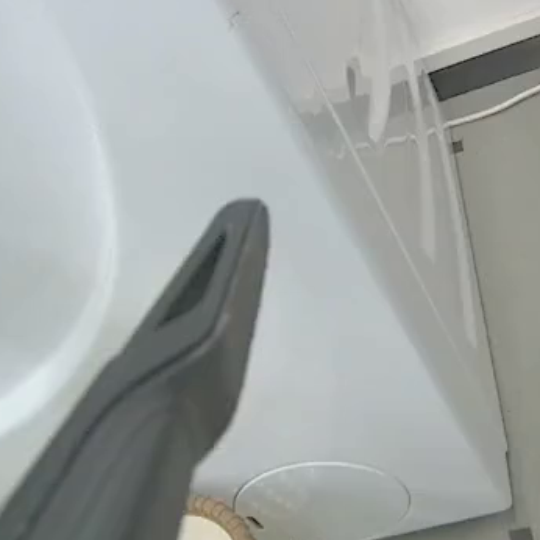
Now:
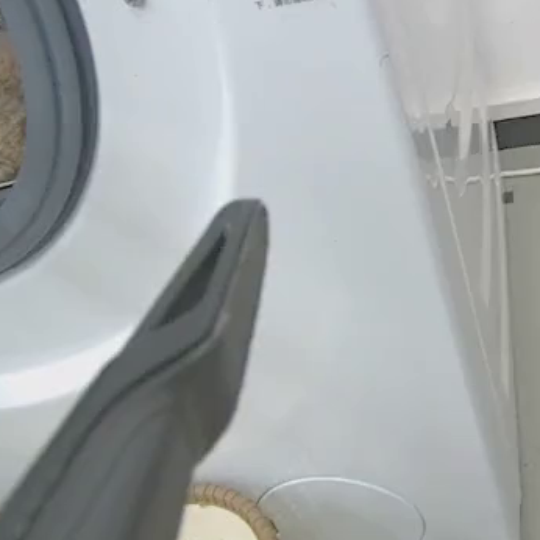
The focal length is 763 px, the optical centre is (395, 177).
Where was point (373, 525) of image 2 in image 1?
[357, 502]
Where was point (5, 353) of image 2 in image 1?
out of view
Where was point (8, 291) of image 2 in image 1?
out of view
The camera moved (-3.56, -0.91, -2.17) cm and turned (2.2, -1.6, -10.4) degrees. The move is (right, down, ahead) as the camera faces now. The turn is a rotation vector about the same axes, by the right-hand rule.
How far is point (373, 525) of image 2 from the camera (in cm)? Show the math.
Match in image 1: (357, 502)
Lens distortion: small
With the camera's turn undone = (357, 502) rotated by (-2.2, 1.6, 10.4) degrees = (316, 526)
Parallax in x = 316 - 373 = -57 px
Pixels from centre = 316 - 395 = -79 px
Depth = (focal length * move right - pixels from centre * move ahead) / parallax = (763 * (-3.56) - (-79) * (-2.17)) / (-57) = (-2716.28 - 171.43) / (-57) = -2887.71 / (-57) = 50.7 cm
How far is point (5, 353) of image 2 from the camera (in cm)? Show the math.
Match in image 1: out of view, so can't triangulate
Depth ≈ 45.9 cm
